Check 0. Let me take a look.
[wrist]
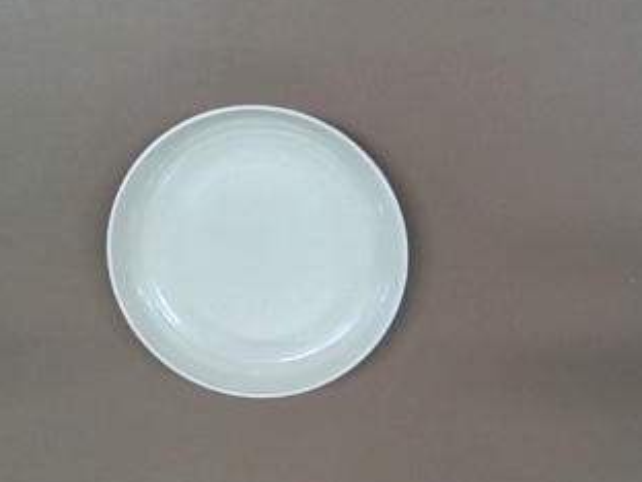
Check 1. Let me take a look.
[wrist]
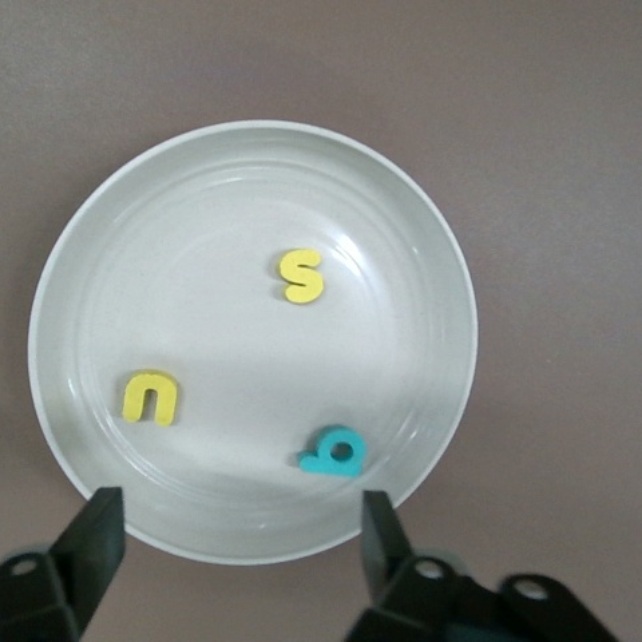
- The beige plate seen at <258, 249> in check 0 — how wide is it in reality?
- roughly 20.0cm
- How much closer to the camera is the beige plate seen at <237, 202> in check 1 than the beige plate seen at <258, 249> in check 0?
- 31.5cm
